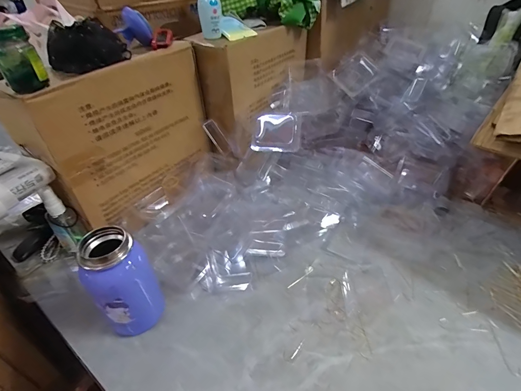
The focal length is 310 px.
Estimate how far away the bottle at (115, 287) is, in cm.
38.0
